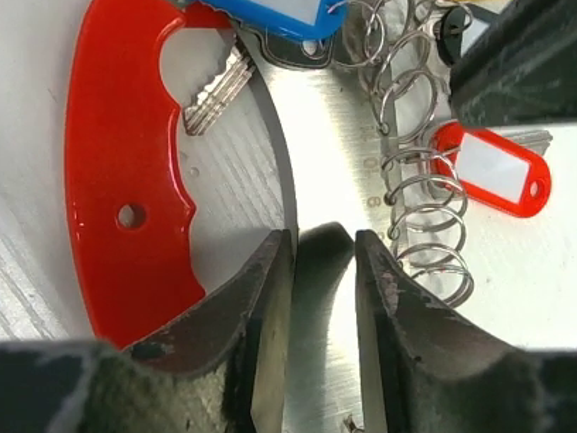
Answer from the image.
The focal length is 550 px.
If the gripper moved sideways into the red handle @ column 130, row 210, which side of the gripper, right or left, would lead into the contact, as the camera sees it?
Left.

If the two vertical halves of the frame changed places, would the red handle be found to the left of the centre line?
No.

